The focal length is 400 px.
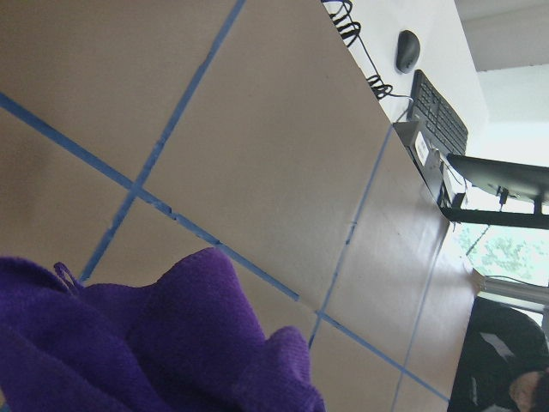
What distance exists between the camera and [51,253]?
35.5 cm

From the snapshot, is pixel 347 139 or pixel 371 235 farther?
pixel 371 235

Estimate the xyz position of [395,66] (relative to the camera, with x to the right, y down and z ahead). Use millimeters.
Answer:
(300, -354, 997)

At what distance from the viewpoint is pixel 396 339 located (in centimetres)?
90.5

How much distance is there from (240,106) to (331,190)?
0.235 m

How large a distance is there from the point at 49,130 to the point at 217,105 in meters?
0.191

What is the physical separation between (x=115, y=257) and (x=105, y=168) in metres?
0.088

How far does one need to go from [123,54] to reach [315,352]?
1.734 ft

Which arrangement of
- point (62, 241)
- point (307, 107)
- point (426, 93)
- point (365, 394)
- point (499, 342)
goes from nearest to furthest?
point (62, 241), point (307, 107), point (365, 394), point (426, 93), point (499, 342)

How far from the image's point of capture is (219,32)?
18.47 inches

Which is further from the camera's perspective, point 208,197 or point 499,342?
point 499,342

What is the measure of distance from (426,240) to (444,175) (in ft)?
0.962

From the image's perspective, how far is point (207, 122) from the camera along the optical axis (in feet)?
1.536

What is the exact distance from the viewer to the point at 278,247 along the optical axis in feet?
1.906

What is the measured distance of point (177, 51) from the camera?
431mm

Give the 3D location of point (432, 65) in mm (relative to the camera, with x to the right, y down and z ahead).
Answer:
(462, -418, 1168)

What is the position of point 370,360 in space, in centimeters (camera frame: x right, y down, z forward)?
(19.5, 31.1, 81.8)

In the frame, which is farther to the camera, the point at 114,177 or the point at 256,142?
the point at 256,142

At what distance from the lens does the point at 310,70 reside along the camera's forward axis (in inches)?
23.53

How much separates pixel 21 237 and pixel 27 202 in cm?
2.9

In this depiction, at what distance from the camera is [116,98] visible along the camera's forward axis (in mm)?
386

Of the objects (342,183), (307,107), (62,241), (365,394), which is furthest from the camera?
(365,394)

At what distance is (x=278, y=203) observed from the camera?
573mm
